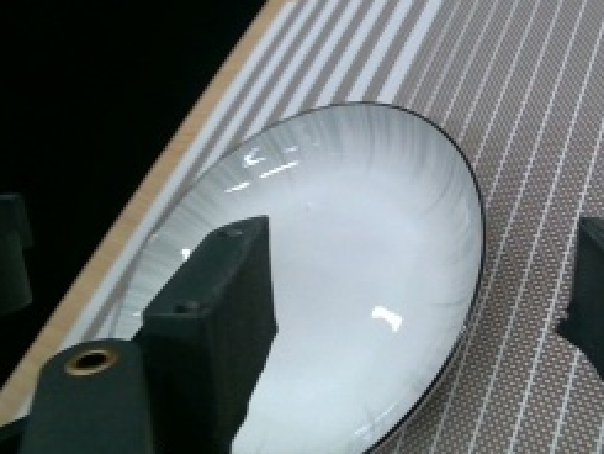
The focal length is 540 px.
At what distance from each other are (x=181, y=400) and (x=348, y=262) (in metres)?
0.172

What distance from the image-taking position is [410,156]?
0.757 ft

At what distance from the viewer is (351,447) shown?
0.178m

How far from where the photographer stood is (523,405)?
0.559ft

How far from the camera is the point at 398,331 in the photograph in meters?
0.206

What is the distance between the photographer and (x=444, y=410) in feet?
0.606

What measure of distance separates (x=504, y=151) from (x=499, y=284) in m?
0.067

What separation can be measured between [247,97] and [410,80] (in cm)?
12.7

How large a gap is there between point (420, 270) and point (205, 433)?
0.147 m

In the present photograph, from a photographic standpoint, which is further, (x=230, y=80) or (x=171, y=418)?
(x=230, y=80)

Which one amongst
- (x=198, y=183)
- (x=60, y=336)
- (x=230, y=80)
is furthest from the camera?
(x=230, y=80)

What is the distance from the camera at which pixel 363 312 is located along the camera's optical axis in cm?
22.5

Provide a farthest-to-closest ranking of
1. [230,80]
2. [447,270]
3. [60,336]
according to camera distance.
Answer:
[230,80]
[60,336]
[447,270]

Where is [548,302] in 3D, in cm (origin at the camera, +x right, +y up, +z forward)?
(8.9, -2.7, 18.4)

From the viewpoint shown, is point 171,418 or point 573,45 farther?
point 573,45

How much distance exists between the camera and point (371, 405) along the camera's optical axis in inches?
7.55

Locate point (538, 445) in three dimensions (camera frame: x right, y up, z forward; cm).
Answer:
(7.5, -7.0, 16.2)

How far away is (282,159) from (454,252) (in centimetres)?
11.9

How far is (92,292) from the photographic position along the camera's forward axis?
13.70 inches

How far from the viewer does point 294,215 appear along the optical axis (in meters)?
0.281

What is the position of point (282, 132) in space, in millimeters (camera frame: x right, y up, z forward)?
(-9, 49, 279)

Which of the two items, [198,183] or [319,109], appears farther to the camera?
[198,183]

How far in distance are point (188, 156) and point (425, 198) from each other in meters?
0.203
